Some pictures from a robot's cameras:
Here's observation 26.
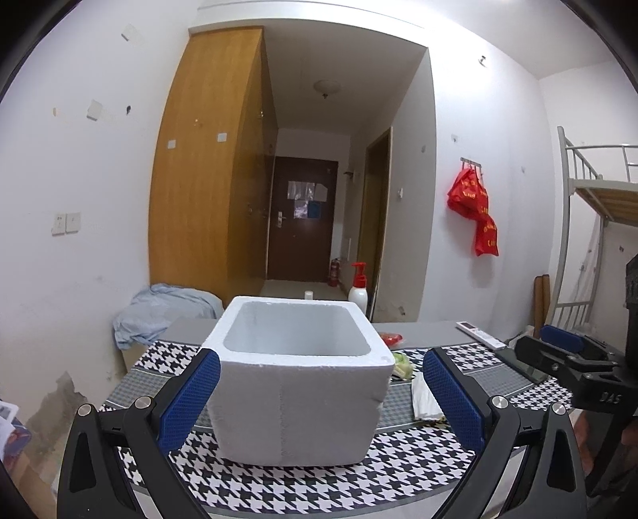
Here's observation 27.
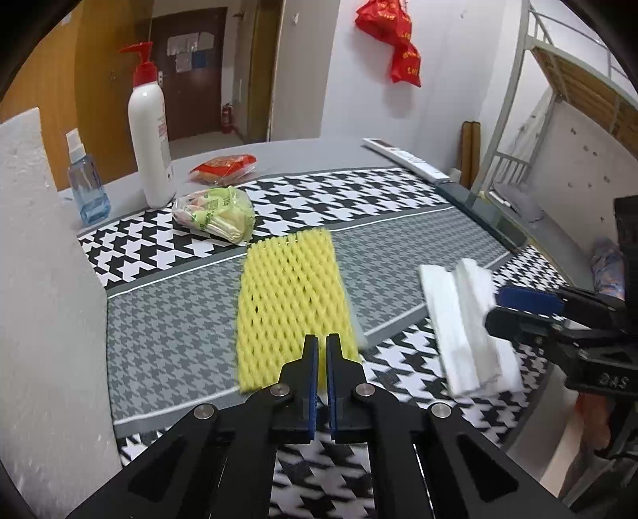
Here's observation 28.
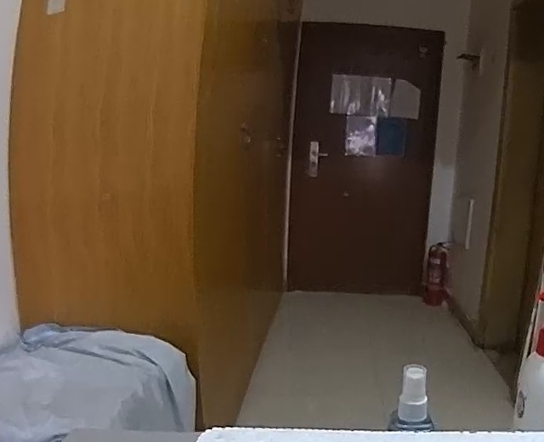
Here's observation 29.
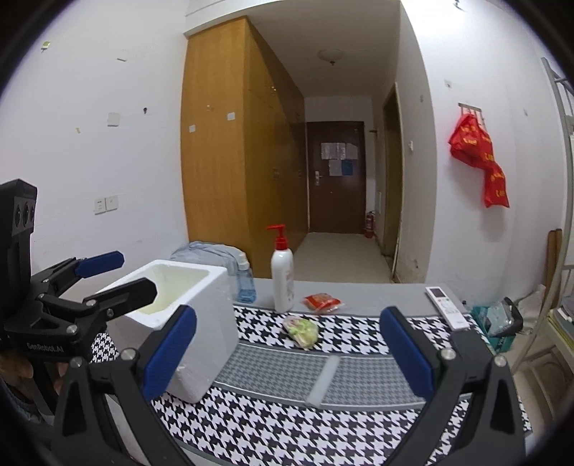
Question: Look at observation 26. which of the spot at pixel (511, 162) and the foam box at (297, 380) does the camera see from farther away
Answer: the spot at pixel (511, 162)

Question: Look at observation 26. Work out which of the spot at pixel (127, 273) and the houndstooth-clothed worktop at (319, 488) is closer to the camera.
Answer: the houndstooth-clothed worktop at (319, 488)

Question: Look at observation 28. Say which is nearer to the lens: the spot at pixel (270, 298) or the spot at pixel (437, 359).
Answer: the spot at pixel (437, 359)

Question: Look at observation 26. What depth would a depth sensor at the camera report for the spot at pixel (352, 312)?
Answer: 13.0 in

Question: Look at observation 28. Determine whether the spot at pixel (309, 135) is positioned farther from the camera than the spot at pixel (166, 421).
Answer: yep

